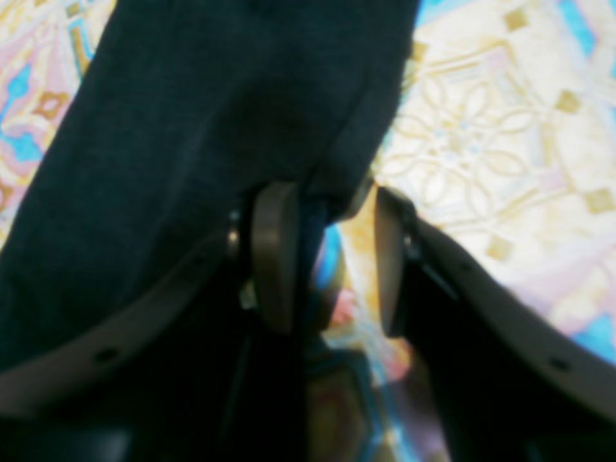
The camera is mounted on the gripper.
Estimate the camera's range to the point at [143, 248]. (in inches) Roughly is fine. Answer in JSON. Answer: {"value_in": 5}
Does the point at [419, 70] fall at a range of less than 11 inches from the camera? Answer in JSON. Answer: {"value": true}
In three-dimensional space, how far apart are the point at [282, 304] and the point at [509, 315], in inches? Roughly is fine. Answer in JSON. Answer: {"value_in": 2}
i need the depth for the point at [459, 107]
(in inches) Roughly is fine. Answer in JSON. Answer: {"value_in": 5}
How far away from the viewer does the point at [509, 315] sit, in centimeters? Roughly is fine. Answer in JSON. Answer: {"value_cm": 6}
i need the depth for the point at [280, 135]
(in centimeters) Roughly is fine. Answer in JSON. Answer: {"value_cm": 12}
